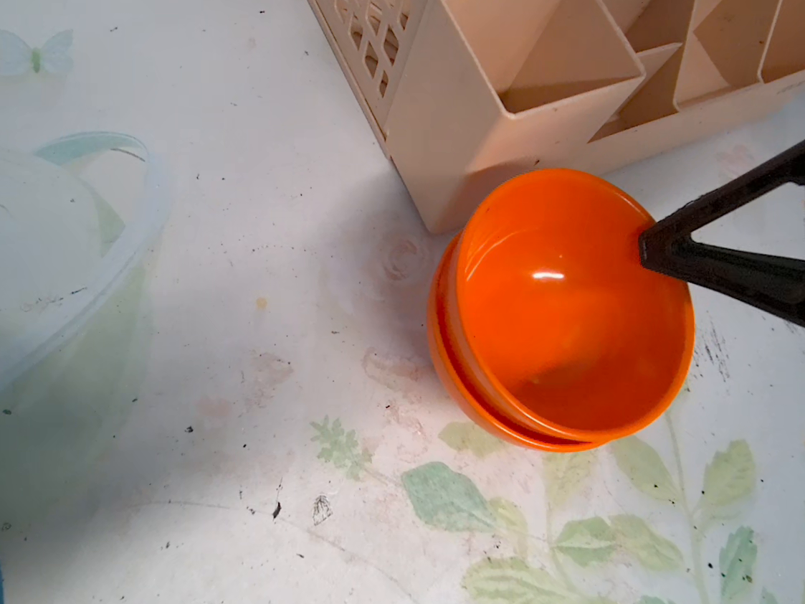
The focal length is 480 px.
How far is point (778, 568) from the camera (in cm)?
27.7
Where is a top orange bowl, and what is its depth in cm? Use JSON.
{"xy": [573, 325], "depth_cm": 23.8}
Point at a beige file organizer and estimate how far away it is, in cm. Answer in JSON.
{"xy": [521, 59], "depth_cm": 25.5}
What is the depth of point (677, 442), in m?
0.287
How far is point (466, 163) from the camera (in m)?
0.229
